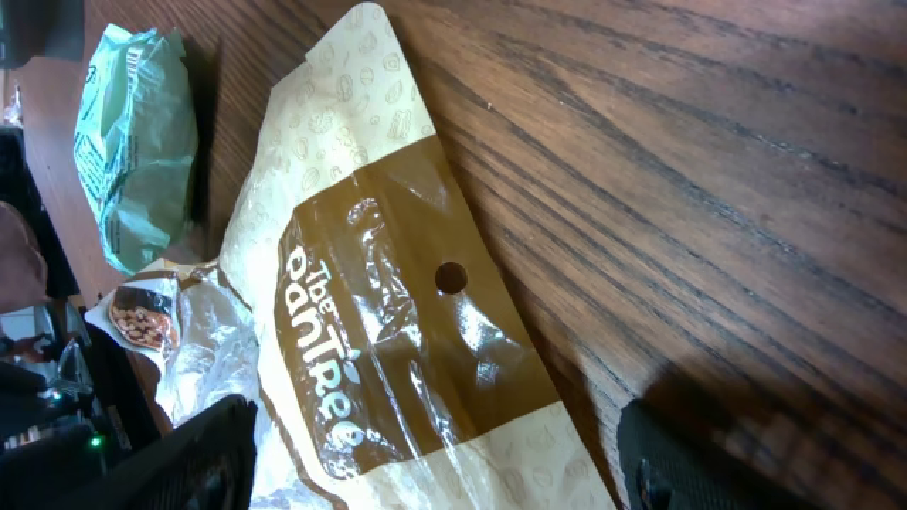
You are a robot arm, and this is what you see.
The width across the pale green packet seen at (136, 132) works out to 5.5 centimeters.
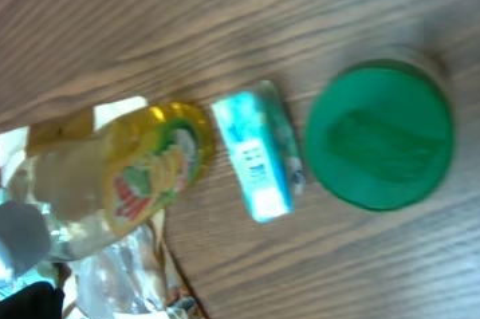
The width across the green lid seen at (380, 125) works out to 6.5 centimeters.
